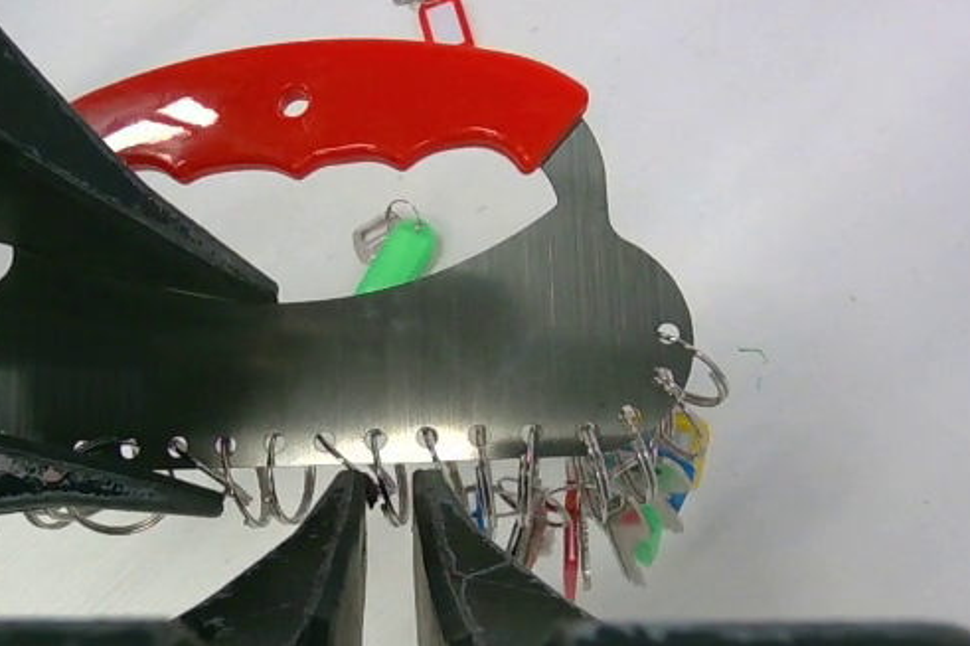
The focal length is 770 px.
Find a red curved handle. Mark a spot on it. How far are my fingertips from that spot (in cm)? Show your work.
Where the fingertips would meet: at (389, 483), depth ≈ 14.9 cm
Red curved handle: at (384, 101), depth ≈ 15.2 cm
Ahead = object depth - fingertip depth = 15.2 - 14.9 = 0.3 cm
Right of the fingertips ≈ -0.1 cm
Down from the fingertips ≈ -7.5 cm
Distance = √(ahead² + right² + down²) = √(0.3² + (-0.1)² + (-7.5)²) = 7.5 cm
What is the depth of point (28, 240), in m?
0.141
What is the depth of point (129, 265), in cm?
14.1
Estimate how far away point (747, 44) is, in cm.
33.2
